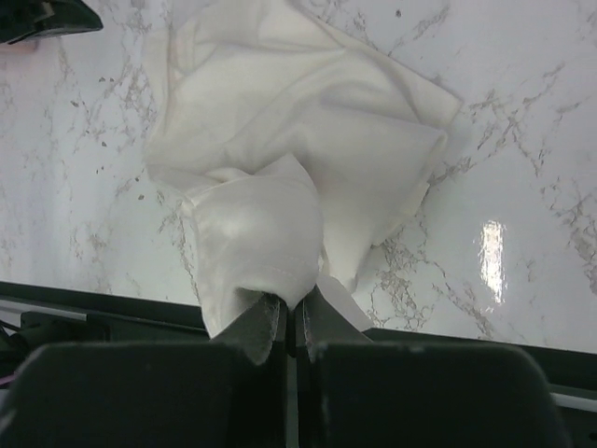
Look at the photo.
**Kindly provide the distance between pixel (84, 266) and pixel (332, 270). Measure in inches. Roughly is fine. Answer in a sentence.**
Measured in 3D, the distance from pixel (84, 266) to pixel (332, 270) is 16 in.

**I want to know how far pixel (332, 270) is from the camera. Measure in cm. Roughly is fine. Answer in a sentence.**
The range from the camera to pixel (332, 270) is 33 cm.

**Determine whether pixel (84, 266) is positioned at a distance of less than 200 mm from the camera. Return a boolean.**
False

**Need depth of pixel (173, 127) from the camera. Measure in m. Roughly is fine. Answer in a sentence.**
Pixel (173, 127) appears at a camera distance of 0.46 m.

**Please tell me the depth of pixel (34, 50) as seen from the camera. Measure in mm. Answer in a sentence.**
The range from the camera to pixel (34, 50) is 573 mm.

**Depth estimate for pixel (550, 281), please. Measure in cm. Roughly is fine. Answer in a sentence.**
From where the picture was taken, pixel (550, 281) is about 31 cm away.

